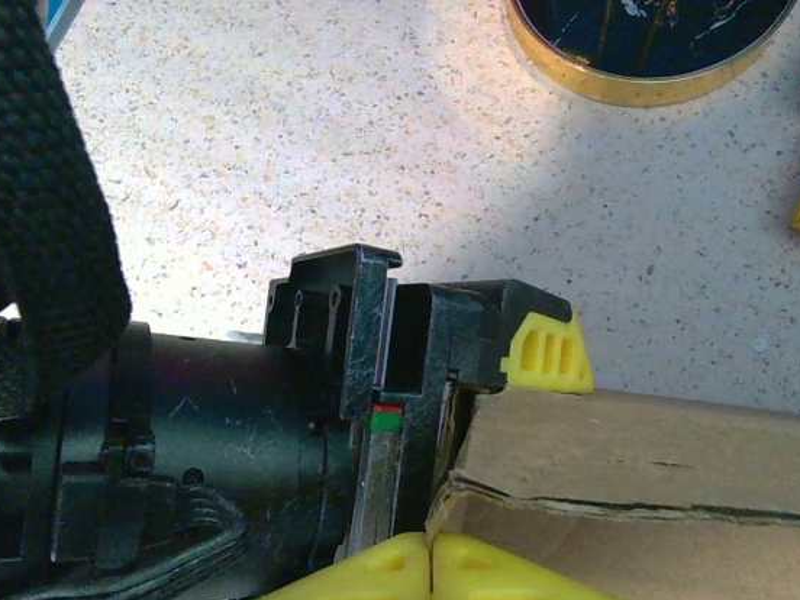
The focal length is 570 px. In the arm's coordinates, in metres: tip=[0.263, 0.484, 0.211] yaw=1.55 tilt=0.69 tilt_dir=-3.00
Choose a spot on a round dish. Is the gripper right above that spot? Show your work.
Round dish: pixel (647, 44)
Going straight down, the gripper lands at: (480, 507)
Gap right in the picture ≈ 0.092 m
Gap up in the picture ≈ 0.232 m
Picture right, in the arm's axes = (cos(yaw), sin(yaw)) = (cos(1.55), sin(1.55)) = (0.021, 1.000)
Picture up, in the arm's axes = (-sin(yaw), cos(yaw)) = (-1.000, 0.021)
Move = gap right × picture right + gap up × picture up = 0.092 × (0.021, 1.000) + 0.232 × (-1.000, 0.021) = (-0.230, 0.097) m
Goal = tip + move = (0.263, 0.484) + (-0.230, 0.097) = (0.033, 0.581) m
Length of the move = √((-0.230)² + 0.097²) = 0.250 m
Lined up (within 0.02 m)? 0.250 ≥ 0.02, so no
